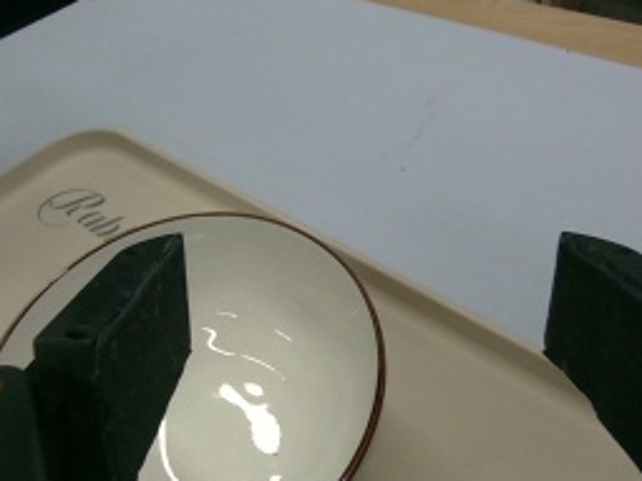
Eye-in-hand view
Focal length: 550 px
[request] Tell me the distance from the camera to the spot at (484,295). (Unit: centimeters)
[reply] approx. 23.1 cm
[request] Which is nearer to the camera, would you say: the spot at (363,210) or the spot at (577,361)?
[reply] the spot at (577,361)
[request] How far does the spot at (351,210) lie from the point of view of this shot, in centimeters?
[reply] approx. 27.3 cm
